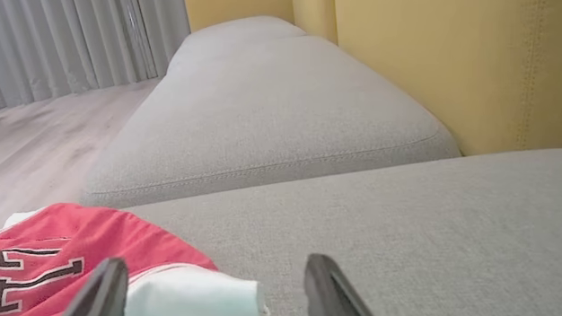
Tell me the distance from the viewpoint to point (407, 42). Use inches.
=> 34.8 in.
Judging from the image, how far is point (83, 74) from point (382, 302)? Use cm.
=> 385.0 cm.
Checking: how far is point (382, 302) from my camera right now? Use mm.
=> 248 mm.
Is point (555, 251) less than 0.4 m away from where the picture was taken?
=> Yes.
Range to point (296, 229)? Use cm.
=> 33.5 cm.
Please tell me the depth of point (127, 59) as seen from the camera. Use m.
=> 3.605 m.
